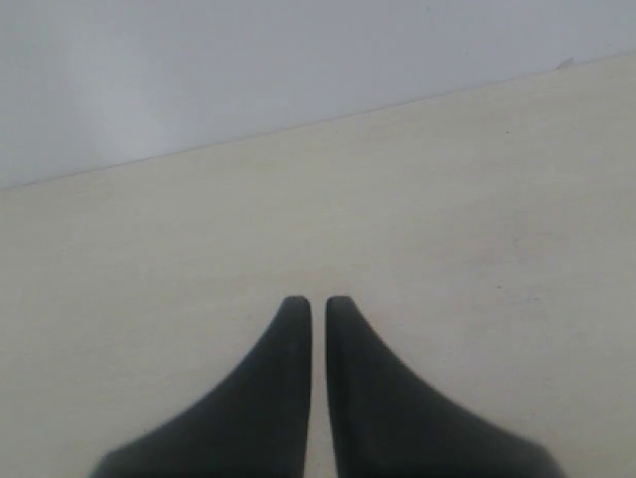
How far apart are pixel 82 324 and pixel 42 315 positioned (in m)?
0.042

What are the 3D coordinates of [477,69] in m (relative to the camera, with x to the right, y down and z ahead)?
(0.175, -0.186, 0.553)

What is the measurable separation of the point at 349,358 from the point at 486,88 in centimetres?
56.6

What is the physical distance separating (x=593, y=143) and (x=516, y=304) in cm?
23.3

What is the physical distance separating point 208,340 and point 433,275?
0.171m

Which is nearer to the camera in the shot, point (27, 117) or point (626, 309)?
point (626, 309)

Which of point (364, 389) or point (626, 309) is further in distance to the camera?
point (626, 309)

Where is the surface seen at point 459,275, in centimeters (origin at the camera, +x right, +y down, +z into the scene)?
(10.5, 2.7, 37.8)

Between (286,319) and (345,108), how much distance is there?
487 millimetres

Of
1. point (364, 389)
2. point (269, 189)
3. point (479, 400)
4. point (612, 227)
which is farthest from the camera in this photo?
point (269, 189)

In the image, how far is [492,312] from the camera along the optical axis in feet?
1.134

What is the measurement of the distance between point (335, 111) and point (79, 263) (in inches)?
11.90

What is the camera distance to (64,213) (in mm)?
532

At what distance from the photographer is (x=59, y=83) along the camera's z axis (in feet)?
1.667

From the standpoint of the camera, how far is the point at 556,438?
0.275 metres

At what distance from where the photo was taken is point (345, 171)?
0.513 metres

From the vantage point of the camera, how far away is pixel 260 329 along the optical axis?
370mm

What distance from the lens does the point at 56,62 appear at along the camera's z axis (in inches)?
19.50

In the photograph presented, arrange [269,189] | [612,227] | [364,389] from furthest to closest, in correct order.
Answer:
[269,189] > [612,227] > [364,389]

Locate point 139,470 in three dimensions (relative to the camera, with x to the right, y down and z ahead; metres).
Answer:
(-0.018, 0.023, 0.052)

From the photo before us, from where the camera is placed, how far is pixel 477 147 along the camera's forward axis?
1.673 feet

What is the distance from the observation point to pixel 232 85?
1.734 ft

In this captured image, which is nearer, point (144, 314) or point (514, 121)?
point (144, 314)
